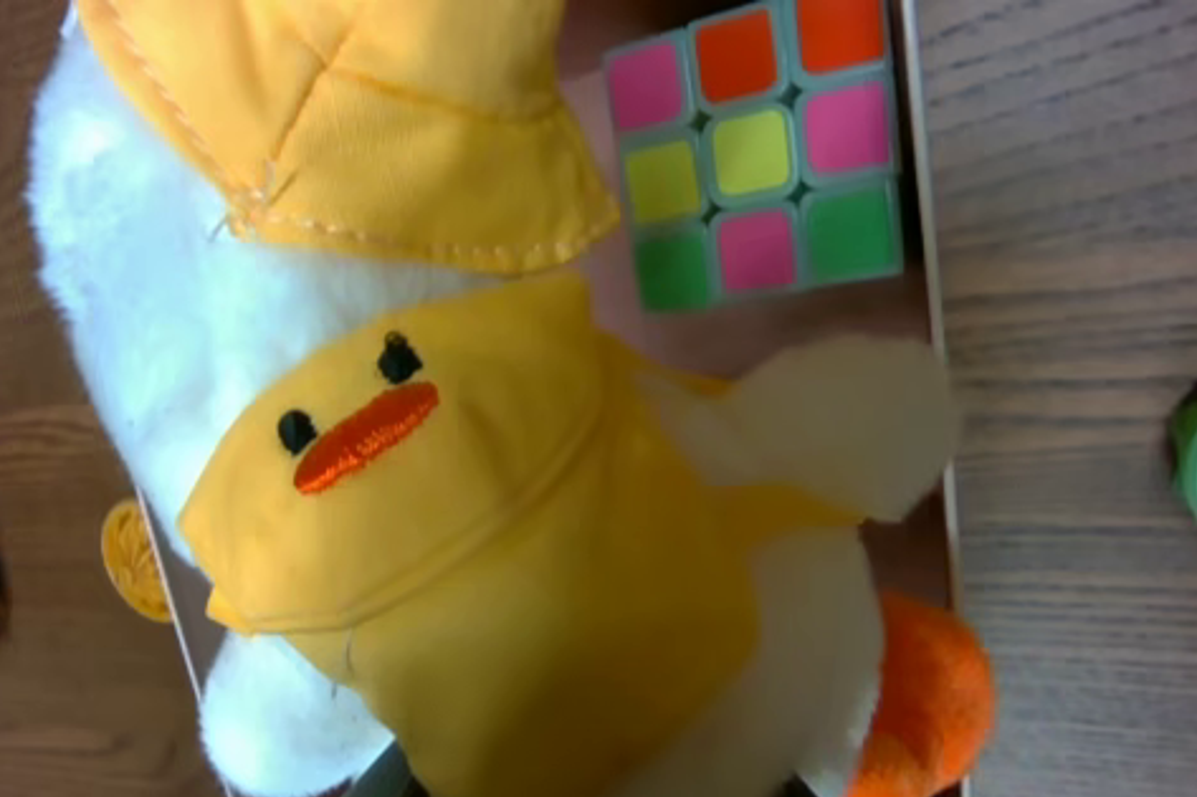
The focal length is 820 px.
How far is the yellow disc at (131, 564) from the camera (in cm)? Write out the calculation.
Physical size: about 4.4 cm
Edge pixels: (116, 507), (144, 614)
Size in the image = sqrt((144 - 116)^2 + (614 - 507)^2) = 111 px
Depth = focal length * physical size / size in the image = 820 * 4.4 / 111 = 32.5 cm
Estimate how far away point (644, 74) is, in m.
0.167
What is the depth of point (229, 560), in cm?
7.0
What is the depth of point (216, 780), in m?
0.378
